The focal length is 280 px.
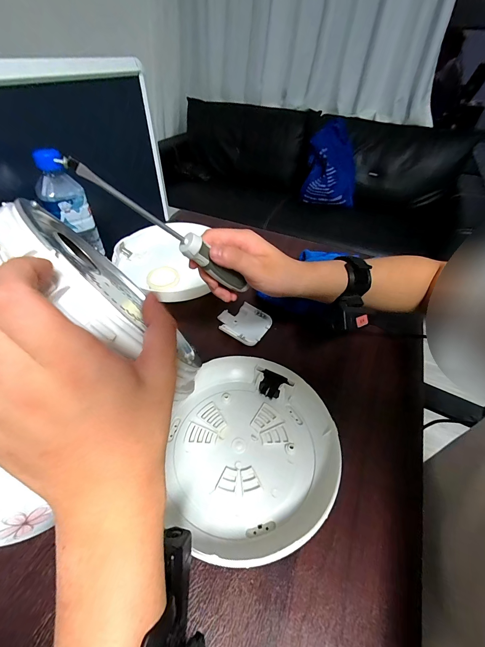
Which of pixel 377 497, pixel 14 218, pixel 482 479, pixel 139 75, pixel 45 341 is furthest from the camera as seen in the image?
pixel 139 75

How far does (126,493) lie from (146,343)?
76mm

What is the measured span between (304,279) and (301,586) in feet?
0.917

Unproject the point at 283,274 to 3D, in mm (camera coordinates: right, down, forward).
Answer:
(42, -51, 291)

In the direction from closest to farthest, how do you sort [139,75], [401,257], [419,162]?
[401,257], [139,75], [419,162]

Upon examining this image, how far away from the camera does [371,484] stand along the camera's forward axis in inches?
11.88

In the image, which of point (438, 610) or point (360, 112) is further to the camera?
point (360, 112)

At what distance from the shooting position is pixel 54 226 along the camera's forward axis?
249 mm

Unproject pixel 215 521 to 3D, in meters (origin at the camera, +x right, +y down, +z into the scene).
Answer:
(-0.025, 0.184, 0.264)

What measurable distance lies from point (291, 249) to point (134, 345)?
23.85 inches

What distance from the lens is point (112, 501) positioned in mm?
135

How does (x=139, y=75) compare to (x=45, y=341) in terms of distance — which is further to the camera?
(x=139, y=75)

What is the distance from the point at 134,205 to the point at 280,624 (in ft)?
1.144

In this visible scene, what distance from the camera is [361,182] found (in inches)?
59.35

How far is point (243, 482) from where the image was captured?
0.938 feet

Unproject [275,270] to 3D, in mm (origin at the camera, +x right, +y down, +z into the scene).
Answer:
(33, -54, 285)

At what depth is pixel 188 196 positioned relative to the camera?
1.897 metres

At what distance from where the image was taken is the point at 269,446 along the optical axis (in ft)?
1.029

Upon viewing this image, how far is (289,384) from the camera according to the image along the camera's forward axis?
1.162ft

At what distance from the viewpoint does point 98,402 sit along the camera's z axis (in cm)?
12.9

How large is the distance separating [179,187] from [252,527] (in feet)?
6.479

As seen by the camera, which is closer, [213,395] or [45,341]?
[45,341]

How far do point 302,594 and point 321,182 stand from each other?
1653 mm
